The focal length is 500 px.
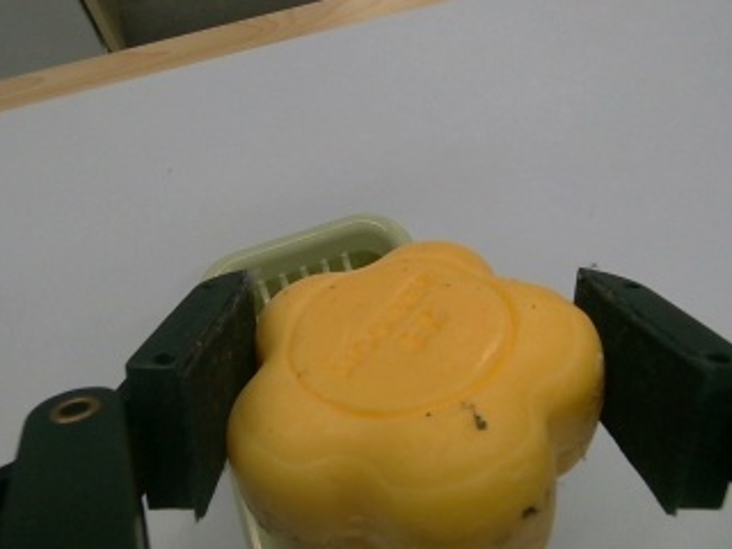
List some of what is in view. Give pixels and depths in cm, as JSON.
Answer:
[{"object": "soap", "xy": [415, 387], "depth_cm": 7.0}, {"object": "dish", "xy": [319, 252], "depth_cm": 19.5}]

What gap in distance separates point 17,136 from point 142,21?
2.969 feet

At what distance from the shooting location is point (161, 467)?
68mm

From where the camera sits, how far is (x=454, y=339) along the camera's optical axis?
0.08m

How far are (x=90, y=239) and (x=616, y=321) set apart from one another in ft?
0.76

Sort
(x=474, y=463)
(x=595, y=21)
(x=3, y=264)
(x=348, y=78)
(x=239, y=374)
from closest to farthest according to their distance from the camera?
(x=474, y=463), (x=239, y=374), (x=3, y=264), (x=348, y=78), (x=595, y=21)

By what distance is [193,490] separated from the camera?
69 millimetres

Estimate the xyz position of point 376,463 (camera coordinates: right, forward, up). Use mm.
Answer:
(1, 65, -25)

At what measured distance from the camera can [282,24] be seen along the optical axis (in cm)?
33.2

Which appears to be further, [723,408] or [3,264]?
[3,264]

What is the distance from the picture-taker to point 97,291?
219 mm

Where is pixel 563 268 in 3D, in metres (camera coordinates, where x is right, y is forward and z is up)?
(0.087, 0.218, 0.002)

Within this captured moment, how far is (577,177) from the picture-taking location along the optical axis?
0.25 meters

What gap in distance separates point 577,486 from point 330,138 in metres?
0.20

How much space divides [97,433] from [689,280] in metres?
0.23

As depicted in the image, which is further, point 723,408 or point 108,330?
point 108,330

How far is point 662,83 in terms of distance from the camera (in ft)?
0.93

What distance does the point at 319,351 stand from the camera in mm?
78
